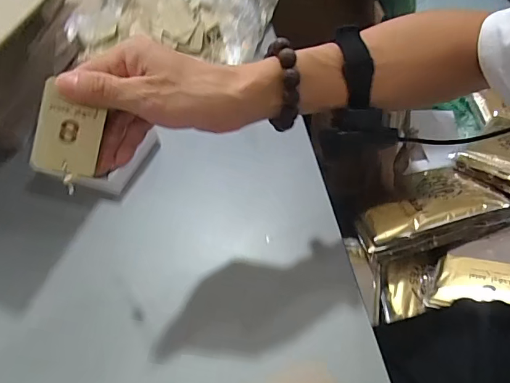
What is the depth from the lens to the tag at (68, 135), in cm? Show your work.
Edges: (55, 78), (36, 171)
Real size across the view ≈ 6.9 cm
Size in the image = sqrt((55 - 36)^2 + (171 - 78)^2) = 95 px
Focal length ≈ 430 px
Depth = focal length * real size / size in the image = 430 * 6.9 / 95 = 31.2 cm
